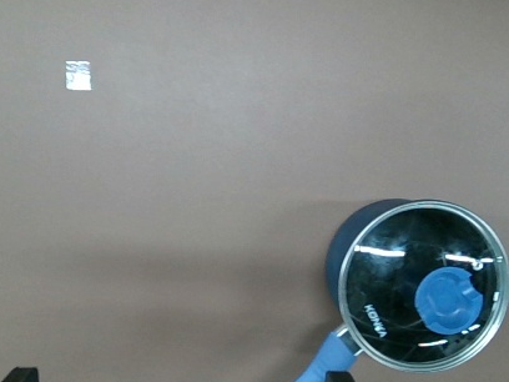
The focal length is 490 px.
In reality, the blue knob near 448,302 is 5 cm wide.
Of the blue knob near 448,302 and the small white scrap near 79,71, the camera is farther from the small white scrap.
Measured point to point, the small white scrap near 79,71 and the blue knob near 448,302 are 44 cm apart.
